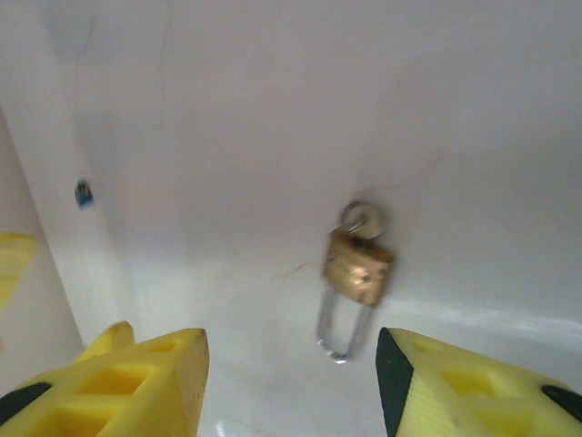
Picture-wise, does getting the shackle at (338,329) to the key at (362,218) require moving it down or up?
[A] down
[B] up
[B]
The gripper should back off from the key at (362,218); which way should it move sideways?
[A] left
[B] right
[A]
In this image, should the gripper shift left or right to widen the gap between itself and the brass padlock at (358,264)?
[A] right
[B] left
[B]
